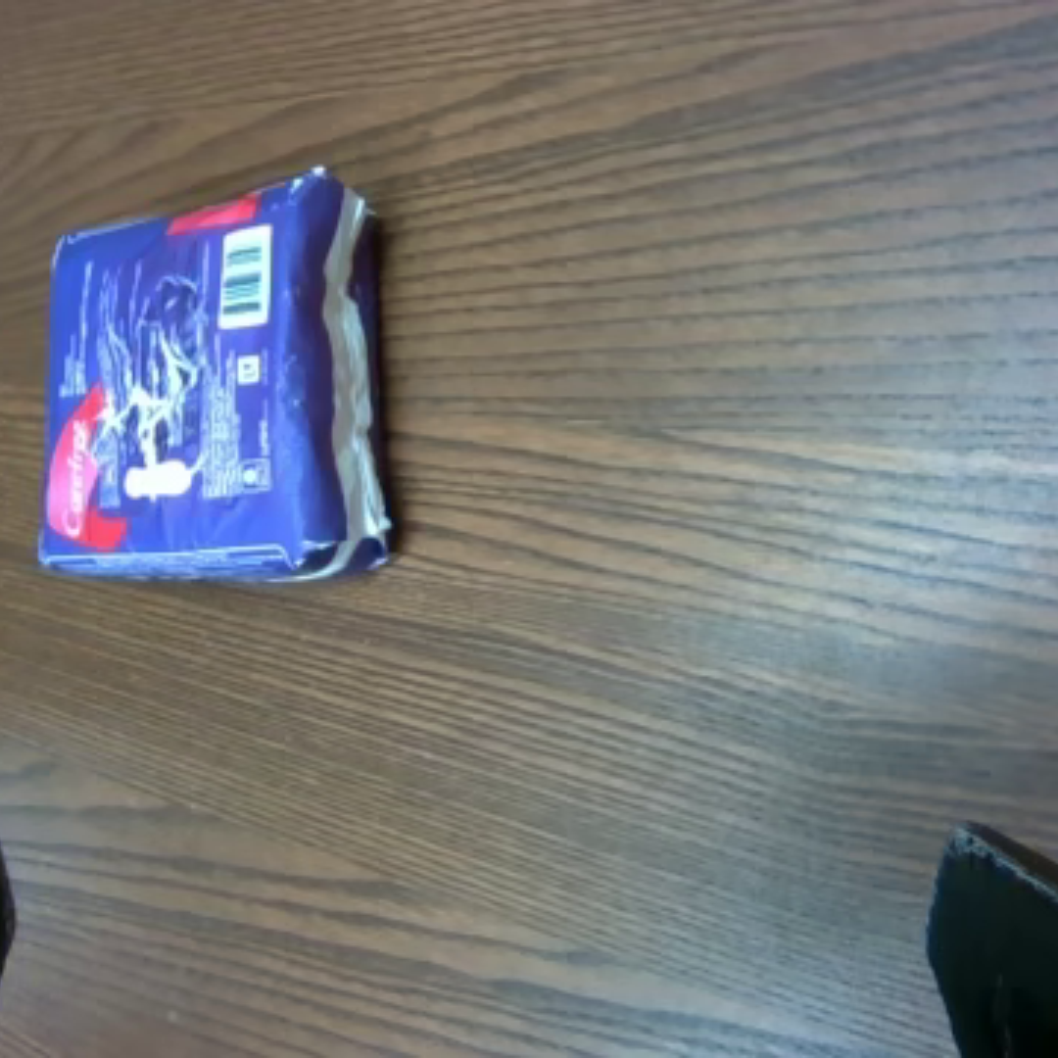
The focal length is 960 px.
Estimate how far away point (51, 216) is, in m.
0.443
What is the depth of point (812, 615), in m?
0.271
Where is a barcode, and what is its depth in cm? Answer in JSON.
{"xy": [248, 245], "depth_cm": 30.6}
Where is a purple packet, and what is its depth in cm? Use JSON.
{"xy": [216, 430], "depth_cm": 30.6}
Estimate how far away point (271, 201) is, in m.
0.307
